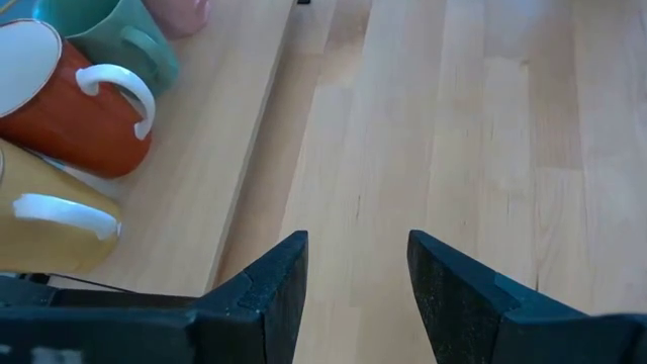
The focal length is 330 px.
[INFO] left-right and up-down from the tool axis to the green mug at x=108, y=26: Left by 19.4 cm, up by 8.8 cm
[INFO] the handle at x=93, y=75 from gripper fingertips: 24.7 cm
